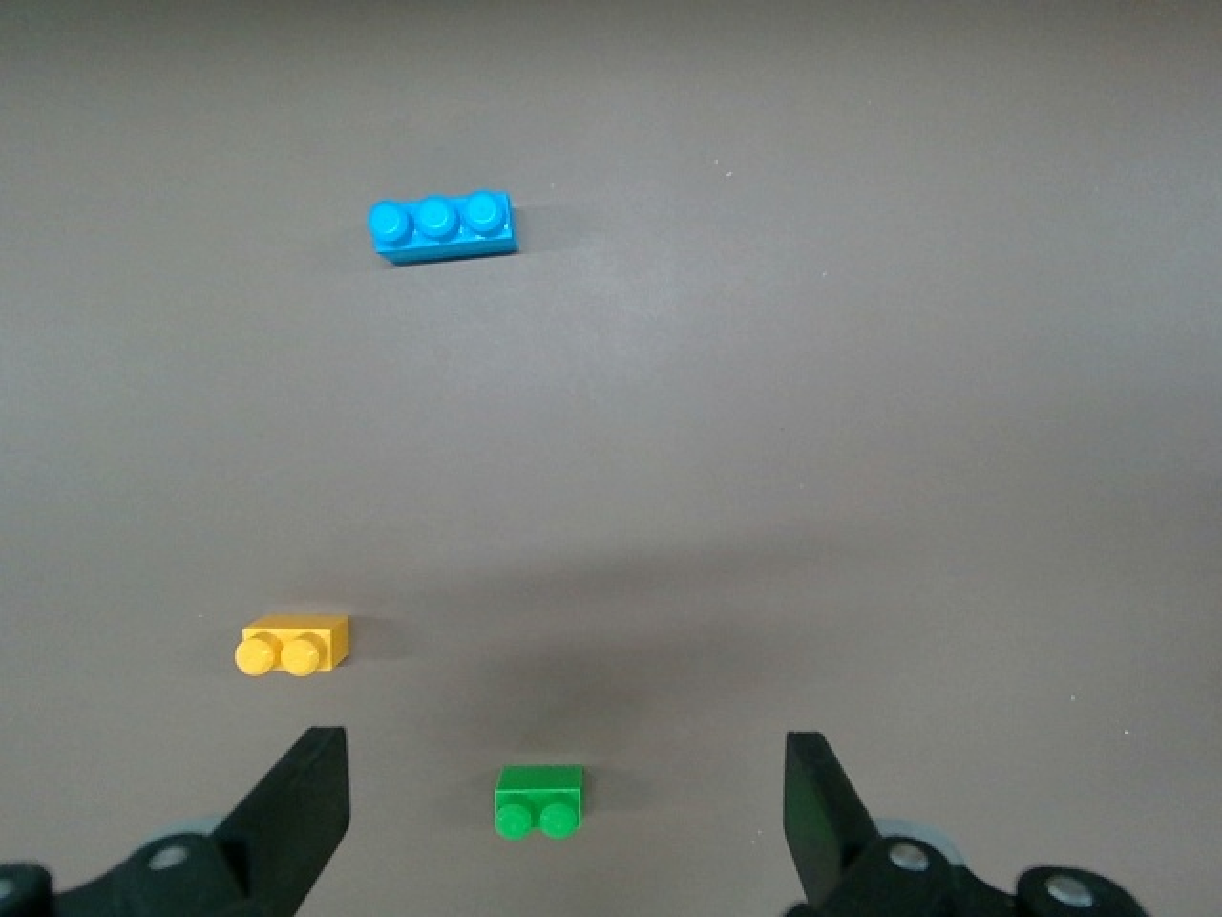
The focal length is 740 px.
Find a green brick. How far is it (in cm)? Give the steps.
Pixel: (539, 803)
Endpoints: (493, 802), (583, 802)
Size in the image = 583 − 493 = 90 px
Real size ≈ 6.4 cm
Distance from the camera = focal length × real size / size in the image = 740 × 6.4 / 90 = 52.6 cm
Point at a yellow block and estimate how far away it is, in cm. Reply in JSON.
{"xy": [294, 646], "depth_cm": 50.7}
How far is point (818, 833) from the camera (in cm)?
12.7
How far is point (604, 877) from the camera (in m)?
0.580
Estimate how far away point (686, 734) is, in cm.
57.2
